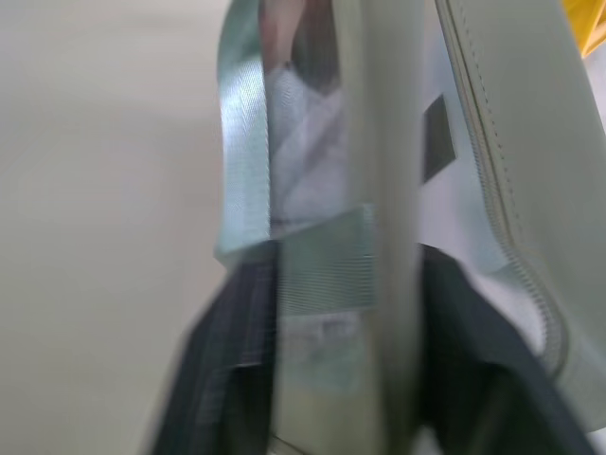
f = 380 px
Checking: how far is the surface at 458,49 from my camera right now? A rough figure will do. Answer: 10 centimeters
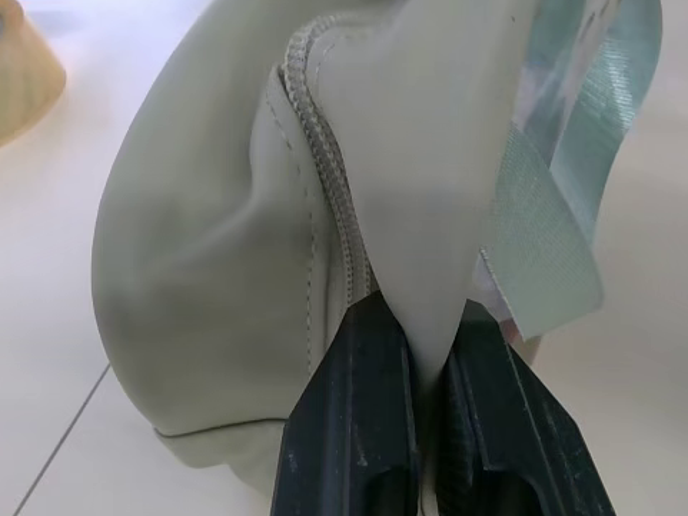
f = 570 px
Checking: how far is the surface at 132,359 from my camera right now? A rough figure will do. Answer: 11 centimeters
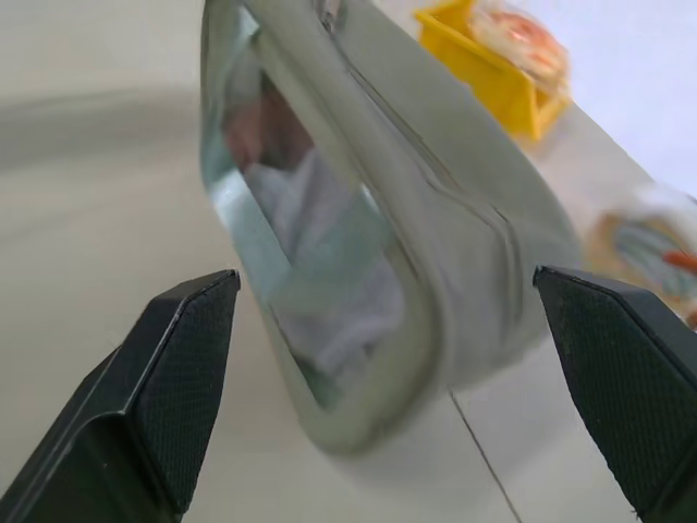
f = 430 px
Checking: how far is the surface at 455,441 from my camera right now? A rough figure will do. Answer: 26 centimeters
